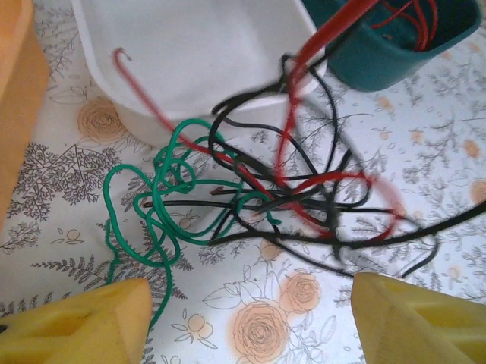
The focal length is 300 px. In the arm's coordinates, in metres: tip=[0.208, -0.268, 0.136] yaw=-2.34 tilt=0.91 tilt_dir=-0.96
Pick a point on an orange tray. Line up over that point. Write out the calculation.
Orange tray: at (24, 67)
Going straight down, the gripper lands at: (209, 306)
Offset right in the image ≈ -0.124 m
Offset up in the image ≈ 0.131 m
Image right, in the arm's axes = (cos(yaw), sin(yaw)) = (cos(-2.34), sin(-2.34)) = (-0.696, -0.718)
Image up, in the arm's axes = (-sin(yaw), cos(yaw)) = (0.718, -0.696)
Move = offset right * image right + offset up * image up = -0.124 * (-0.696, -0.718) + 0.131 * (0.718, -0.696) = (0.180, -0.002) m
Goal = tip + move = (0.208, -0.268) + (0.180, -0.002) = (0.388, -0.270) m
Distance to move = sqrt(0.180^2 + (-0.002)^2) = 0.180 m
Lined up before moving (within 0.02 m)? 0.180 >= 0.02, so no
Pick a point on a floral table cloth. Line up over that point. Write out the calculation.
Floral table cloth: at (247, 303)
Going straight down, the gripper lands at: (209, 306)
Offset right in the image ≈ 0.026 m
Offset up in the image ≈ 0.002 m
Image right, in the arm's axes = (cos(yaw), sin(yaw)) = (cos(-2.34), sin(-2.34)) = (-0.696, -0.718)
Image up, in the arm's axes = (-sin(yaw), cos(yaw)) = (0.718, -0.696)
Move = offset right * image right + offset up * image up = 0.026 * (-0.696, -0.718) + 0.002 * (0.718, -0.696) = (-0.017, -0.020) m
Goal = tip + move = (0.208, -0.268) + (-0.017, -0.020) = (0.191, -0.288) m
Distance to move = sqrt((-0.017)^2 + (-0.020)^2) = 0.026 m
Lined up before moving (within 0.02 m)? 0.026 >= 0.02, so no
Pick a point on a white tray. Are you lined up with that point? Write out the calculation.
White tray: at (198, 52)
Going straight down, the gripper lands at: (209, 306)
Offset right in the image ≈ -0.020 m
Offset up in the image ≈ 0.215 m
Image right, in the arm's axes = (cos(yaw), sin(yaw)) = (cos(-2.34), sin(-2.34)) = (-0.696, -0.718)
Image up, in the arm's axes = (-sin(yaw), cos(yaw)) = (0.718, -0.696)
Move = offset right * image right + offset up * image up = -0.020 * (-0.696, -0.718) + 0.215 * (0.718, -0.696) = (0.168, -0.135) m
Goal = tip + move = (0.208, -0.268) + (0.168, -0.135) = (0.376, -0.403) m
Distance to move = sqrt(0.168^2 + (-0.135)^2) = 0.216 m
Lined up (within 0.02 m)? 0.216 >= 0.02, so no
